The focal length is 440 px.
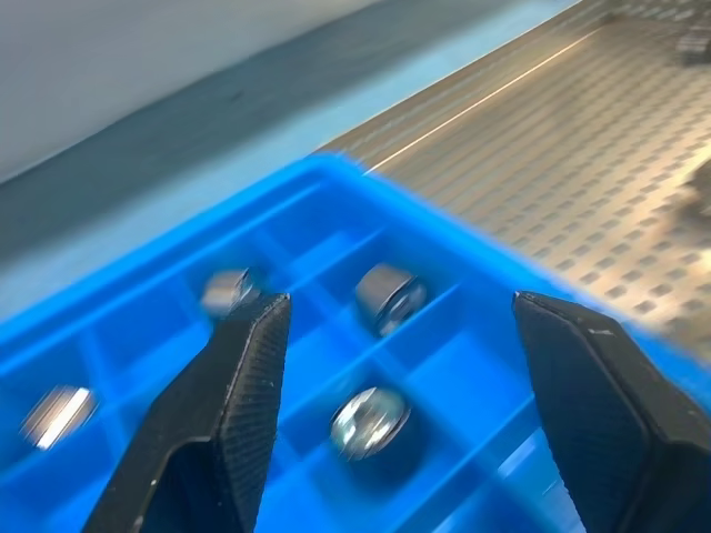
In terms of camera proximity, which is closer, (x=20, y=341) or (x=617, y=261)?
(x=20, y=341)

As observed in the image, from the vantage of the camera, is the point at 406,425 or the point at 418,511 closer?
the point at 418,511

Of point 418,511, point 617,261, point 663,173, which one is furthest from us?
point 663,173

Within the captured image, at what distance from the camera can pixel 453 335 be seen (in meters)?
0.207

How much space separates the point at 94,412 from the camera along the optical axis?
8.02 inches

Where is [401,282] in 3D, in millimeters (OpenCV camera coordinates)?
(22, 5, 206)

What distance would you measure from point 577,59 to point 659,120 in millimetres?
135

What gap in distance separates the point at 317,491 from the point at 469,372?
83 millimetres

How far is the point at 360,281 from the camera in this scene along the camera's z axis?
216mm

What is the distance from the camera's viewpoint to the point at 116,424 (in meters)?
0.191

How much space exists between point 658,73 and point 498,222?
0.242 m

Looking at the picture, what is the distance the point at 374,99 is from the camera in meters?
0.448

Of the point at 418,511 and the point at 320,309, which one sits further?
the point at 320,309

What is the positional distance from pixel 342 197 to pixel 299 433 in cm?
12.7

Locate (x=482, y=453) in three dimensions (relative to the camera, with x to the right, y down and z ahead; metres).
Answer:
(0.044, 0.063, 0.150)

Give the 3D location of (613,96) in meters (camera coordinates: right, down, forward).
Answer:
(0.220, -0.150, 0.364)

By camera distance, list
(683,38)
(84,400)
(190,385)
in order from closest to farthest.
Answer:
(190,385), (84,400), (683,38)

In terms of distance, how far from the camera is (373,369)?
0.184 m

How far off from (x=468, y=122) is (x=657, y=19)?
0.245m

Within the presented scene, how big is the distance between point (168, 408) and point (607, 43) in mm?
530

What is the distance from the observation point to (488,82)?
40.0 centimetres

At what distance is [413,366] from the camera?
0.202 metres

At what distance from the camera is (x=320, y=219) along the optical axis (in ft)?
0.862
